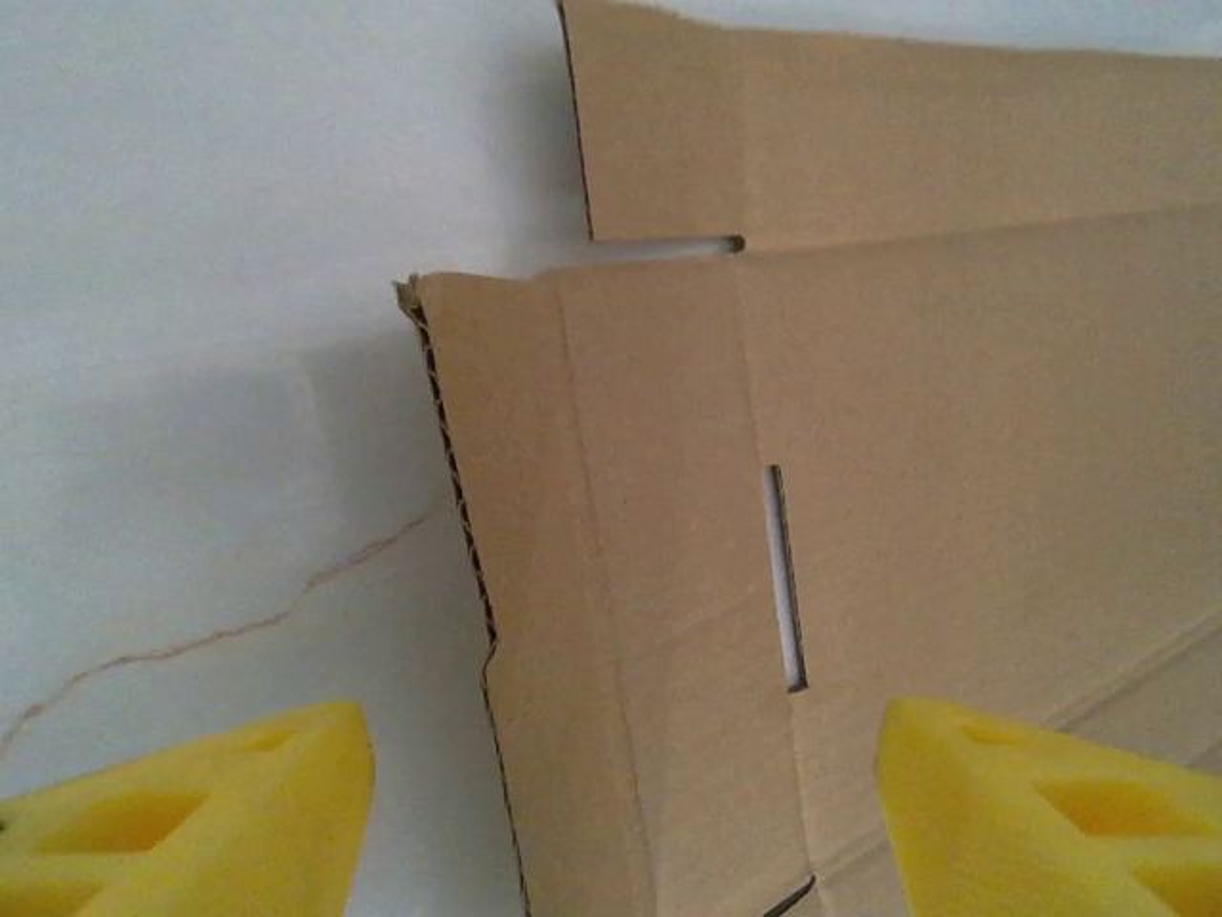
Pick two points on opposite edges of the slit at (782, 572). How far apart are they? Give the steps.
Physical size: about 5.8 cm
Edge pixels: (770, 467), (797, 691)
Size in the image = sqrt((797 - 770)^2 + (691 - 467)^2) = 226 px
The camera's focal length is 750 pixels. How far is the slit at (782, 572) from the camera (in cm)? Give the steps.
Depth = focal length * physical size / size in the image = 750 * 5.8 / 226 = 19.2 cm
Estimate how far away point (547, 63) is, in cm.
15.2
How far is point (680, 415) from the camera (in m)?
0.171
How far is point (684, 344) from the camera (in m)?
0.171
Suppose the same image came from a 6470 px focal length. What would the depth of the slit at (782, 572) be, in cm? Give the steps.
Depth = focal length * physical size / size in the image = 6470 * 5.8 / 226 = 166.0 cm
